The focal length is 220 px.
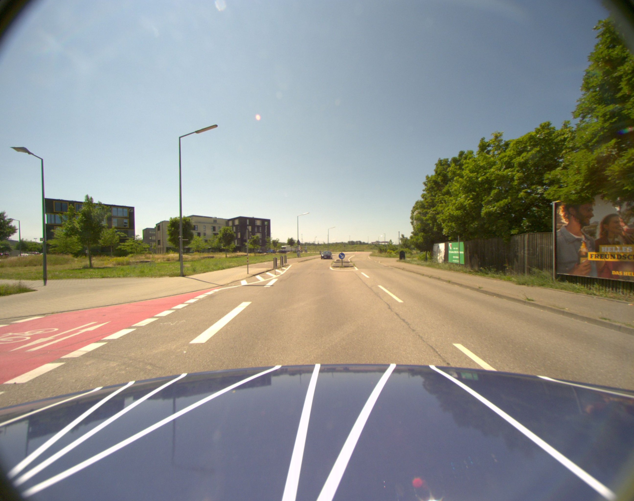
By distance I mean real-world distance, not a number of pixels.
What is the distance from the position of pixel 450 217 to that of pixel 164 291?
14860 mm

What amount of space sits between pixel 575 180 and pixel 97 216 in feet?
105

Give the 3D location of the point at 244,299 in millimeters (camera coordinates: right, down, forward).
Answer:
(-2592, 1629, 7873)

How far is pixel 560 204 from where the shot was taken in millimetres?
7819

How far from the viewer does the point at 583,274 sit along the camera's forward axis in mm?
7244

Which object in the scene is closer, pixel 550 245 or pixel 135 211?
pixel 550 245

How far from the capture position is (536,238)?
8.95 metres

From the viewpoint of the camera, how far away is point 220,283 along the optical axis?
11511 millimetres

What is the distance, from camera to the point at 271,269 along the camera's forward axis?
18.1 meters

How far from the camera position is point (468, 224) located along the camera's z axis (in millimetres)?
12720

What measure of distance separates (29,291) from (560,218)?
2106 centimetres

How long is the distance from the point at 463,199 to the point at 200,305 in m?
14.5

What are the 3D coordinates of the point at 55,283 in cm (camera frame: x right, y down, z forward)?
(-1424, 168, 1209)

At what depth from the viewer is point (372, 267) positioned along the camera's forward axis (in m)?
19.3

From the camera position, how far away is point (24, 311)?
6.71 meters

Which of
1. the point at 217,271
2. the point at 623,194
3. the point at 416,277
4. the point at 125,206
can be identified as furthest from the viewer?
the point at 125,206

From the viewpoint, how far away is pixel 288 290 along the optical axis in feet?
30.4

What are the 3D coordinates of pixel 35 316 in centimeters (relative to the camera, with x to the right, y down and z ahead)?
(-798, 178, 628)

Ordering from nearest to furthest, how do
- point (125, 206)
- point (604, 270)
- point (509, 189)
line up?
point (604, 270)
point (509, 189)
point (125, 206)

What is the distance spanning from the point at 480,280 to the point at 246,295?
10512 millimetres

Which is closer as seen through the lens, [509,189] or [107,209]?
[509,189]

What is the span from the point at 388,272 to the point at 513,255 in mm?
6932
